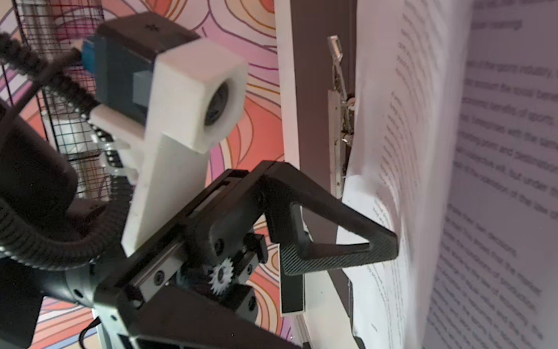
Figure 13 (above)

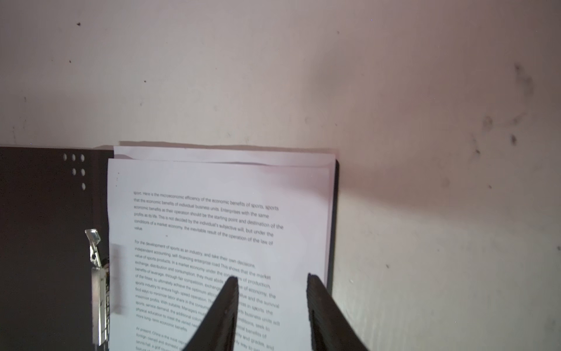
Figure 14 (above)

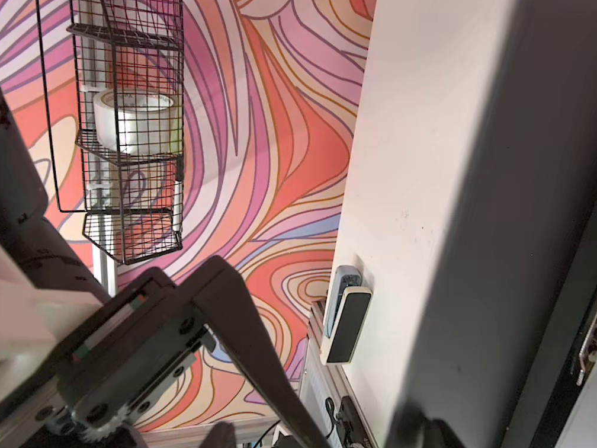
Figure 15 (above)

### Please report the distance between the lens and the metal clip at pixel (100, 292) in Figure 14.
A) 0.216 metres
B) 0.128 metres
A

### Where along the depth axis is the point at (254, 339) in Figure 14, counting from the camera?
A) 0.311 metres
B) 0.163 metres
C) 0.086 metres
B

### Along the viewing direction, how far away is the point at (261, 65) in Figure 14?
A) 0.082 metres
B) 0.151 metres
B

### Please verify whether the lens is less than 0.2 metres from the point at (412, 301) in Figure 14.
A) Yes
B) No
A

